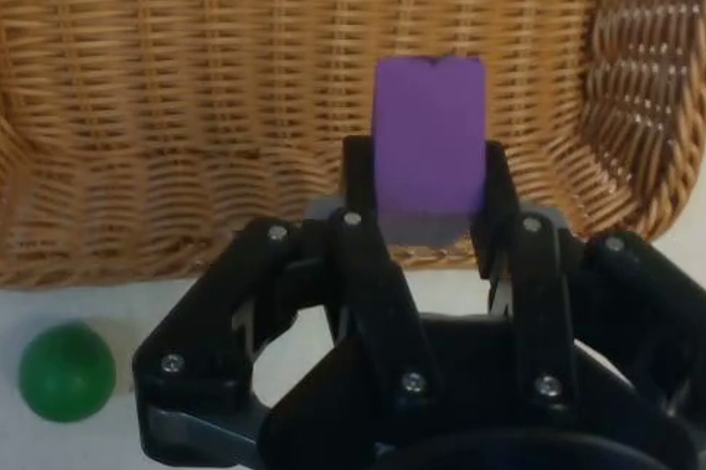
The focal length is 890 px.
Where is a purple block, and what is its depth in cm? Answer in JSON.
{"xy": [429, 113], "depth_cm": 21.1}
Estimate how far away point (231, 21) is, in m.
0.346
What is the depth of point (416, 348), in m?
0.144
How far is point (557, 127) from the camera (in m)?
0.381
